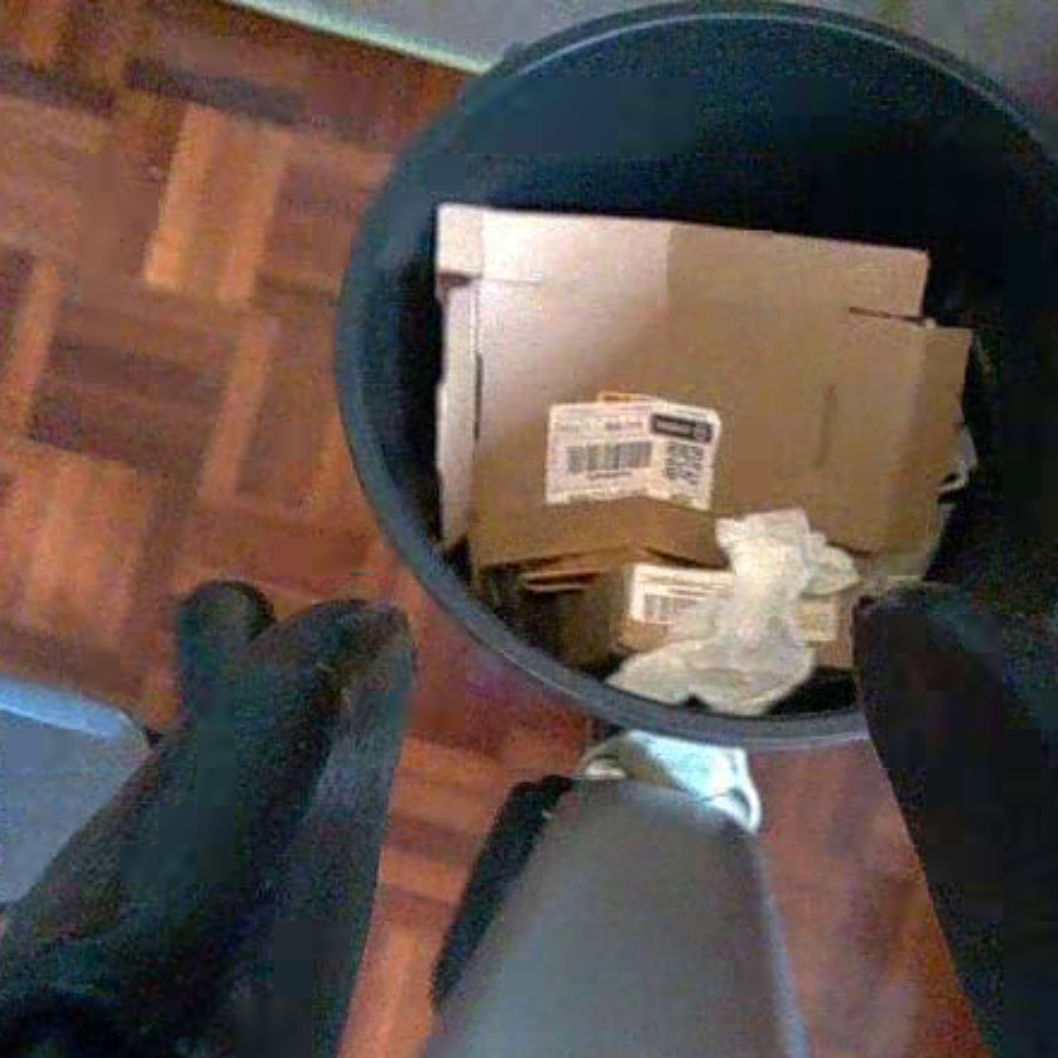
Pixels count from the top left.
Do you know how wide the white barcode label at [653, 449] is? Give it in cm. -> Roughly 4.2cm.
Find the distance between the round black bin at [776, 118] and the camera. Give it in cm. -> Roughly 42.6cm.
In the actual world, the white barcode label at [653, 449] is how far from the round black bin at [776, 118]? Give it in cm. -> Roughly 15.7cm.
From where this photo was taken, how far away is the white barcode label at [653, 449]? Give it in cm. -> Roughly 43.1cm.
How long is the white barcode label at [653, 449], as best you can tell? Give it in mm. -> Roughly 74mm.
